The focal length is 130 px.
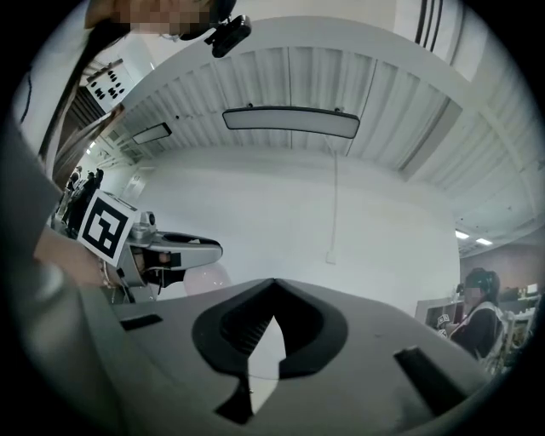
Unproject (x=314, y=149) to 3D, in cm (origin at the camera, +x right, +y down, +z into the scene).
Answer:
(54.2, -85.4, 152.0)

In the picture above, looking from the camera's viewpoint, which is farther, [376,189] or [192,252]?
[376,189]

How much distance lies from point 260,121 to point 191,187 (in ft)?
3.91

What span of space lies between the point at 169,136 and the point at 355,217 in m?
3.12

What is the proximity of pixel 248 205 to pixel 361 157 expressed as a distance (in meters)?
1.53

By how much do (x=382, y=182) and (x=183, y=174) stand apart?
2.68m

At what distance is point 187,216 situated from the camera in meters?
1.32

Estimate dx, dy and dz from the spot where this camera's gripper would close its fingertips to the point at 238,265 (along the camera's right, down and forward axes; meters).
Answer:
(-0.290, 0.385, 0.943)

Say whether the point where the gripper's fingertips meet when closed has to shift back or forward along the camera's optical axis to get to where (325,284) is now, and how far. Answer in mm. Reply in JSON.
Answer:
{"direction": "forward", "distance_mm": 805}

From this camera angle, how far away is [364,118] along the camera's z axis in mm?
947

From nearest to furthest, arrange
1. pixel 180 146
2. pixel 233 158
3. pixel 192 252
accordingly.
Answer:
1. pixel 192 252
2. pixel 233 158
3. pixel 180 146

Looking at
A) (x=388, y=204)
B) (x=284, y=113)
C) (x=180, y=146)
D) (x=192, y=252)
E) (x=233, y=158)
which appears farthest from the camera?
(x=180, y=146)

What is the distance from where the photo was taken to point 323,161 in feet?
4.70

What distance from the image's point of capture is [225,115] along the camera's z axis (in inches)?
38.27

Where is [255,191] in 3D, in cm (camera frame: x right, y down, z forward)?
(-19.3, -25.5, 134.8)

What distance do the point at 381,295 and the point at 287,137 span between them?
6.402 feet

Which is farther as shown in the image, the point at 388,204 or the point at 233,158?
the point at 233,158

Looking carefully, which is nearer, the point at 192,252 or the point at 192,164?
the point at 192,252

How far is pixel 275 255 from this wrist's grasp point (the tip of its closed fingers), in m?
0.99

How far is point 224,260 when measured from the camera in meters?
1.08

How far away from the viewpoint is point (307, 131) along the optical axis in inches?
37.88

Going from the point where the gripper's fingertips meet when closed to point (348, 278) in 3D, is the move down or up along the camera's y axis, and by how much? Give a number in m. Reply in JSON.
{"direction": "down", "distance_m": 0.476}

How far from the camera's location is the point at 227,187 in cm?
141.4

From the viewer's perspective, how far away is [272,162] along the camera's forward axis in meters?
1.50

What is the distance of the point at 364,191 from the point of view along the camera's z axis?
3.982 ft

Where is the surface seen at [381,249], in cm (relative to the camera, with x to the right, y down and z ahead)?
(99.7, 31.6, 95.6)

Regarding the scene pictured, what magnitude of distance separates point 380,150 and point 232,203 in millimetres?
1853
